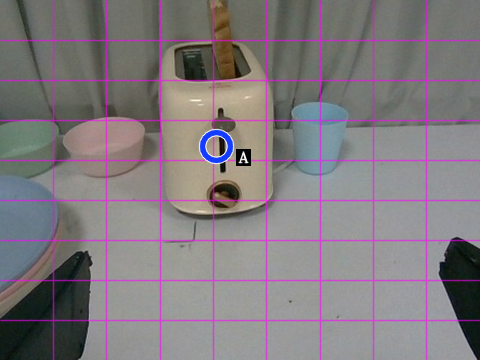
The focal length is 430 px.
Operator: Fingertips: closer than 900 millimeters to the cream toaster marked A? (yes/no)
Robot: yes
